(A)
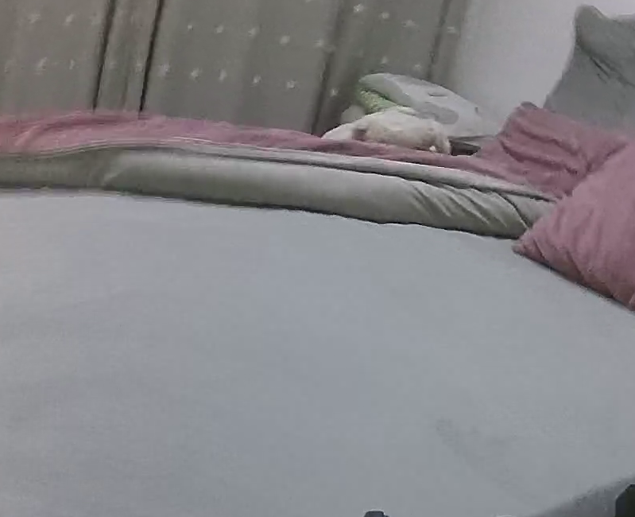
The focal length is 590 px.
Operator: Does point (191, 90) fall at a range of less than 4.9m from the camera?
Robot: yep
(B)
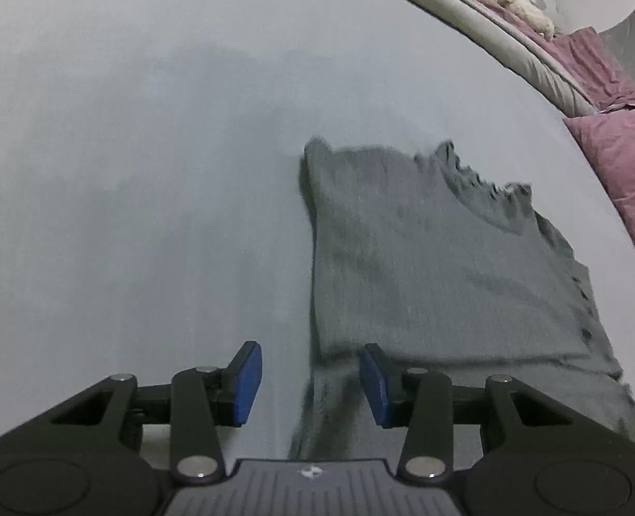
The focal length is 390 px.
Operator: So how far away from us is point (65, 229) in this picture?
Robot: 0.16m
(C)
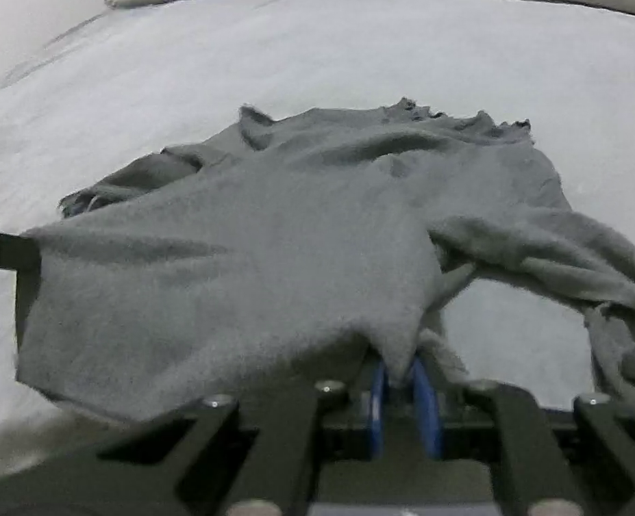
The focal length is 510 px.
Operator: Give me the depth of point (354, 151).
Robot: 0.44m
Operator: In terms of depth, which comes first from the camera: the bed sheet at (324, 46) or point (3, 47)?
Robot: the bed sheet at (324, 46)
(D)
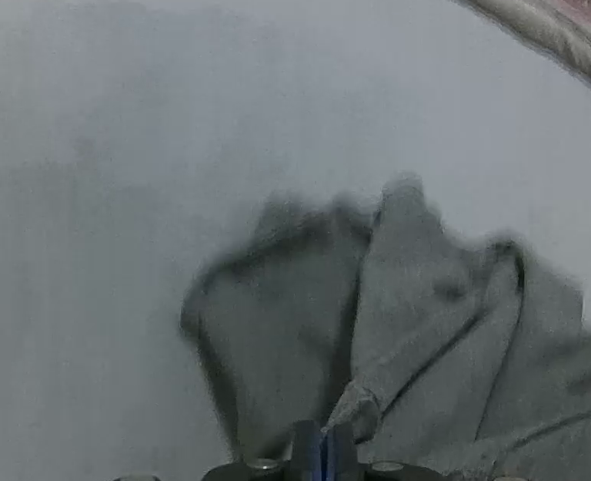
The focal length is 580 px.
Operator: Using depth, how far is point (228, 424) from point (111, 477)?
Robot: 0.06m
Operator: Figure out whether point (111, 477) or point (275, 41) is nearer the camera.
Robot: point (111, 477)
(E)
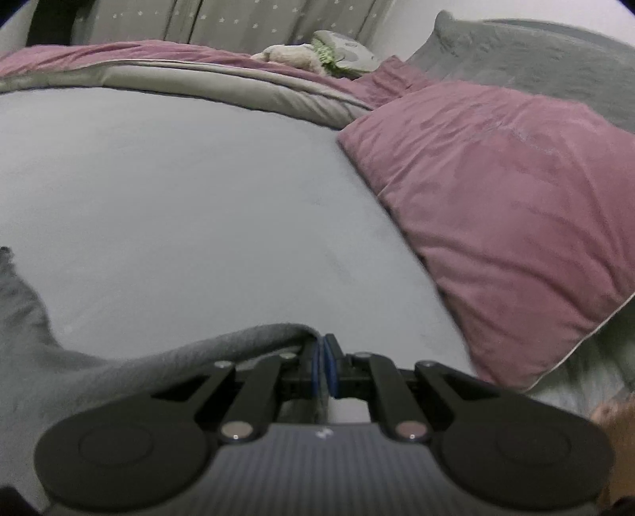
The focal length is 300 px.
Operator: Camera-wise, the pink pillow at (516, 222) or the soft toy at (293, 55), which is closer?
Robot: the pink pillow
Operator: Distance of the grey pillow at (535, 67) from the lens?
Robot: 0.47m
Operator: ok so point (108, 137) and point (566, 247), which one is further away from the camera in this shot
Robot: point (108, 137)
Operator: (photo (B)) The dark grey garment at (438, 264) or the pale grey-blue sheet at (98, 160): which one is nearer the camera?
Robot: the pale grey-blue sheet
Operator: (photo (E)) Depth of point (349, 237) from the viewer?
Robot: 0.35m
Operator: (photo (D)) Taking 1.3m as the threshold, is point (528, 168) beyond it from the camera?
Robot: nope
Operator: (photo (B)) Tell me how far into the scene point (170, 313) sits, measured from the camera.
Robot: 0.17m
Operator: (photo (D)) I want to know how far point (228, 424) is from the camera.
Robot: 0.25m
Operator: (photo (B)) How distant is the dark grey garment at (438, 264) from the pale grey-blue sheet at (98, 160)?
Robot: 0.22m
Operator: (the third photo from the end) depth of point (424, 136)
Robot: 0.45m
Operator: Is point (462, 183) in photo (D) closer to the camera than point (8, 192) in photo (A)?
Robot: yep
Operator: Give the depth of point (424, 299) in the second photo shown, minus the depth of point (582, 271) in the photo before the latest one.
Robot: -0.27m
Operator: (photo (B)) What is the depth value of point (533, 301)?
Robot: 0.29m
